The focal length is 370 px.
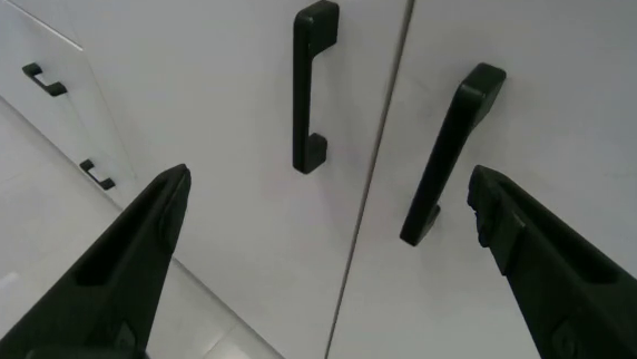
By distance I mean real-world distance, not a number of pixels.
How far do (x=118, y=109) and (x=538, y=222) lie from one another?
18.16 inches

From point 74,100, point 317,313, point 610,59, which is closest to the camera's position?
point 610,59

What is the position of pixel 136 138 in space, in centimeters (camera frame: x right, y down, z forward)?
(-22.9, -5.1, 44.9)

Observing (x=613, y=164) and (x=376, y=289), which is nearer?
(x=613, y=164)

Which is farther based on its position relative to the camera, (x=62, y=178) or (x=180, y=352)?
(x=62, y=178)

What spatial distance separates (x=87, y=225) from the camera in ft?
2.847

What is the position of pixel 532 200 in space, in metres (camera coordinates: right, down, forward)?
(0.059, 0.006, 0.102)

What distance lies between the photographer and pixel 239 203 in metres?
0.341

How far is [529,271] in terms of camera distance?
0.301 ft

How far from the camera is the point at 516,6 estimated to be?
0.411 ft

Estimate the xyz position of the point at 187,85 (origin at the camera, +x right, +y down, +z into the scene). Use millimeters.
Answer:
(-104, -74, 284)

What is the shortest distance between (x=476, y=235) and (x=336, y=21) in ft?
0.416

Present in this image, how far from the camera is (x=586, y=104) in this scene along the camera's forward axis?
5.07 inches

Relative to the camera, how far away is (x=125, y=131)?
0.460 meters

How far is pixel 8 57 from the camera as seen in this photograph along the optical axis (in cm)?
69.2

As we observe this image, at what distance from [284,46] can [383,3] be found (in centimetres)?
6.3

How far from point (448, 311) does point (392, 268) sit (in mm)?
44

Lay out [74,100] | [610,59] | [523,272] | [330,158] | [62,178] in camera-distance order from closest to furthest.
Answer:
1. [523,272]
2. [610,59]
3. [330,158]
4. [74,100]
5. [62,178]

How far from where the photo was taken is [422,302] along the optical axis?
0.248 metres

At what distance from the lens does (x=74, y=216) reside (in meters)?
0.884

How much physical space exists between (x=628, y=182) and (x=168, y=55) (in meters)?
0.288

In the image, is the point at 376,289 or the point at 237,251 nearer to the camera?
the point at 376,289

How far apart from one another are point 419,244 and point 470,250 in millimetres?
31
